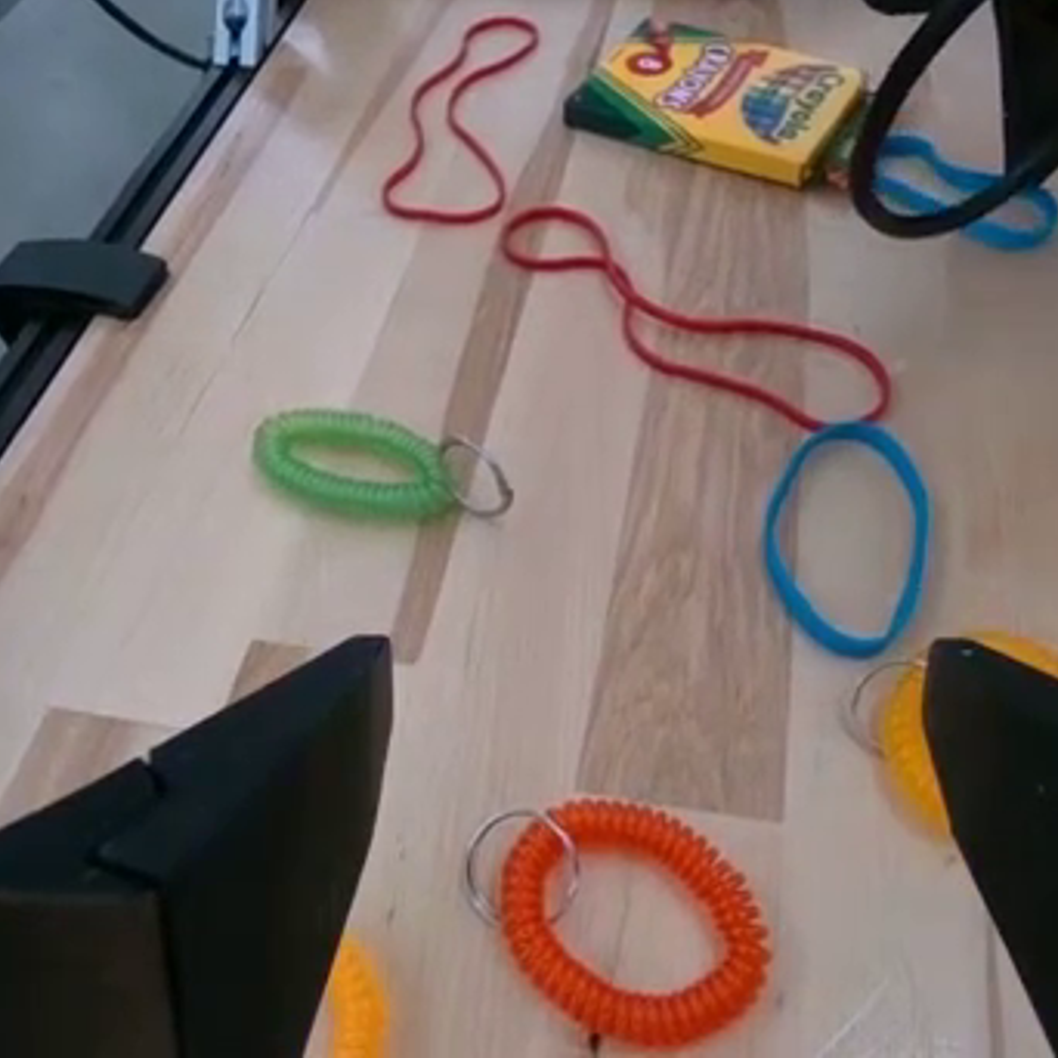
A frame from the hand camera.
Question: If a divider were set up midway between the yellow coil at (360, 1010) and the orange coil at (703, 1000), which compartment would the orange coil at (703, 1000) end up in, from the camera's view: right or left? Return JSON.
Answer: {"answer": "right"}

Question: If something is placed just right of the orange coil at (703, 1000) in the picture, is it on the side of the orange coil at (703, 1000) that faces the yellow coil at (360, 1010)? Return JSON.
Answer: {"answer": "no"}

